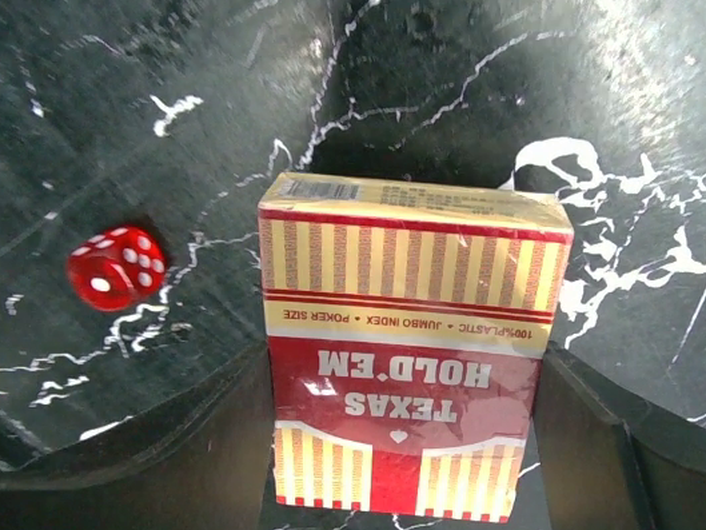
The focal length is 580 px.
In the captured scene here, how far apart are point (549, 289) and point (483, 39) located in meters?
0.059

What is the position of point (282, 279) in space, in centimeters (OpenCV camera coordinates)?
(-1.5, 0.3, 12.7)

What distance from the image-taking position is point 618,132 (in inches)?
5.31

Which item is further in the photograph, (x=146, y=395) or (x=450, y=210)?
(x=146, y=395)

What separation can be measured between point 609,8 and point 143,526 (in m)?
0.131

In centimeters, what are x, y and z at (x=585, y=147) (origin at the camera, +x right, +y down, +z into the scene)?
(5.7, -2.9, 13.8)

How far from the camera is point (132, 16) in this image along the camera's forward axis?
0.143 metres

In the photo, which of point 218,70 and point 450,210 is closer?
point 450,210

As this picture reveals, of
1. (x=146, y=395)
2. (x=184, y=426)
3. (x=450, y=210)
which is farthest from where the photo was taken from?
(x=146, y=395)

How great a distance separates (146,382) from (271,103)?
0.107 metres

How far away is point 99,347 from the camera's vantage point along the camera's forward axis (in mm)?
196

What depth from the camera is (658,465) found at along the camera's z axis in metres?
0.066

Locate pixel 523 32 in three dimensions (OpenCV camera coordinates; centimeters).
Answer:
(3.9, -5.3, 12.8)

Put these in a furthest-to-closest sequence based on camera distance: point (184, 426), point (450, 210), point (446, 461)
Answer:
point (446, 461), point (450, 210), point (184, 426)

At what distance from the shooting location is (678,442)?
0.073 m

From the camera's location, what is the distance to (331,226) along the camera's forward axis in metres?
0.120

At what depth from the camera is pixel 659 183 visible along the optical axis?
13.9 cm

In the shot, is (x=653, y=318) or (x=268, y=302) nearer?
(x=268, y=302)

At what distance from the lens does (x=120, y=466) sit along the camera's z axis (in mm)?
71

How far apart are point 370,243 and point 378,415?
4.6cm

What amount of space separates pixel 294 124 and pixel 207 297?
61mm

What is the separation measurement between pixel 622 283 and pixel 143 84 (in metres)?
0.136

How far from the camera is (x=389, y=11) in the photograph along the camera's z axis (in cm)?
13.2
